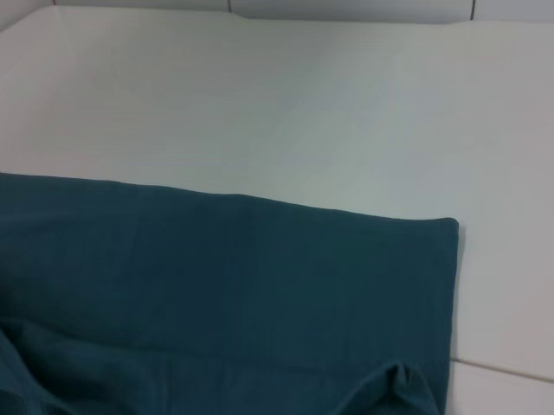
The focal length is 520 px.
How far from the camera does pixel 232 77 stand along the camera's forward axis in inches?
29.10

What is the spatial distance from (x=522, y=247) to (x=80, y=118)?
0.546 m

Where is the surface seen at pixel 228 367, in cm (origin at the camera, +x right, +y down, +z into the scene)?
(-3.9, 11.7, 38.6)

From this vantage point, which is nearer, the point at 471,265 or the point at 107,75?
the point at 471,265

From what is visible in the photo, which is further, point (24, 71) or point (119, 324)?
point (24, 71)

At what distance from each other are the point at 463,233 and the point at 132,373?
29.9 cm

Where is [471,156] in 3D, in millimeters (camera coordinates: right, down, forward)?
(197, -55, 551)

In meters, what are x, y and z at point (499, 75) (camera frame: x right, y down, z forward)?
(0.274, -0.169, 0.670)

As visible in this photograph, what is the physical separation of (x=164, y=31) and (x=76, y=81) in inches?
7.45

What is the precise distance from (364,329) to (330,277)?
58 mm

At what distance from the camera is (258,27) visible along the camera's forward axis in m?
0.865

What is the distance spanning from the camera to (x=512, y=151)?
1.806 feet

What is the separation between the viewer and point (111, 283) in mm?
462

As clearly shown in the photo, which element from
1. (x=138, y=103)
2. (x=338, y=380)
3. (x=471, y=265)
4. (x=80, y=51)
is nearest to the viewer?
(x=338, y=380)

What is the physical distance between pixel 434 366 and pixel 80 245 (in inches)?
13.20

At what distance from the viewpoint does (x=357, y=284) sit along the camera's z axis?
0.434 meters

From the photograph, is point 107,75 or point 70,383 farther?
point 107,75

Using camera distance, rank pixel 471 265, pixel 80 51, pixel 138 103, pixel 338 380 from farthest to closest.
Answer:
pixel 80 51 > pixel 138 103 > pixel 471 265 > pixel 338 380

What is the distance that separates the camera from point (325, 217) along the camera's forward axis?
50.0 centimetres

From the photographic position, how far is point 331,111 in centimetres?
64.7

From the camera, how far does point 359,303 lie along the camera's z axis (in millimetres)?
419

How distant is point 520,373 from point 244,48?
0.614 m

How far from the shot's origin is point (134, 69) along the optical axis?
0.786 m
